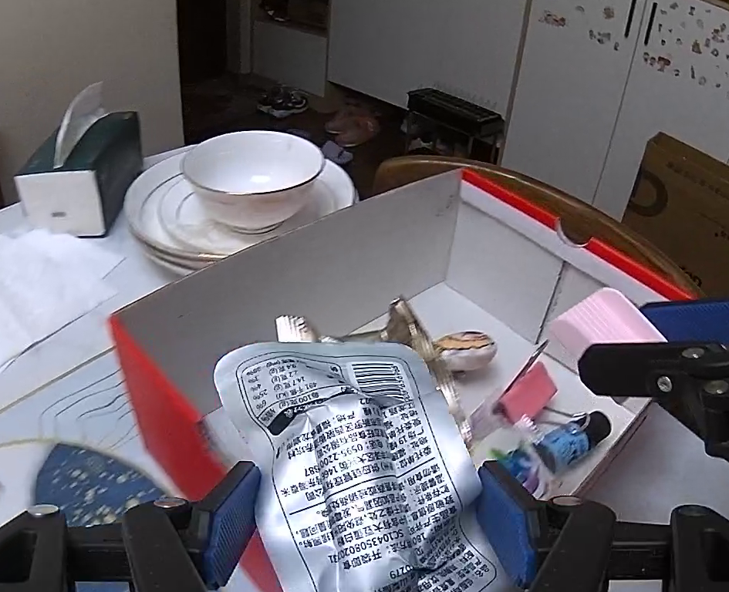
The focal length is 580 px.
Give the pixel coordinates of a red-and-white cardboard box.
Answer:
(160, 416)

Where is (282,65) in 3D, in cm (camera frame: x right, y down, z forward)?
(-42.9, -121.7, 286.8)

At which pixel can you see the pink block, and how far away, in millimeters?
(599, 327), 199 millimeters

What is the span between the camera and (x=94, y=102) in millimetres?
545

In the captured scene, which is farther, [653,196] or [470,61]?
[470,61]

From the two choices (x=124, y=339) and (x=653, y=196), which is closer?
(x=124, y=339)

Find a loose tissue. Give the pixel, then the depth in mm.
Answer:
(13, 301), 429 mm

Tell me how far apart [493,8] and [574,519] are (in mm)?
2148

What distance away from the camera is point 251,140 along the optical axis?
0.496 meters

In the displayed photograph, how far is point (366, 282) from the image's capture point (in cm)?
41.5

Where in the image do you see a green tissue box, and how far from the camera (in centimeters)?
(82, 177), 47.3 centimeters

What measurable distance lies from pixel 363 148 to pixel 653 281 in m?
2.222

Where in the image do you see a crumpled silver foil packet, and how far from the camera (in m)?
(352,478), 0.138 m

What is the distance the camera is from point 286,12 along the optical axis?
2.702 meters

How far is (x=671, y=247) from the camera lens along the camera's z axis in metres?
1.621

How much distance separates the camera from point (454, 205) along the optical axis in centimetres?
44.2

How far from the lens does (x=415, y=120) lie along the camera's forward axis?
228.8cm

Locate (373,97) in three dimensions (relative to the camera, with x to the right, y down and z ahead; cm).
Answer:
(4.2, -94.5, 264.4)

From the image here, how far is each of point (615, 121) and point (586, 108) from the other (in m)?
0.112

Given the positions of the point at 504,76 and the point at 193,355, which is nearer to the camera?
the point at 193,355

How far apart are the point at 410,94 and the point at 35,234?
6.179 ft

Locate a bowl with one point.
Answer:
[252, 185]

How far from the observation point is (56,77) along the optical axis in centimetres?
107.4
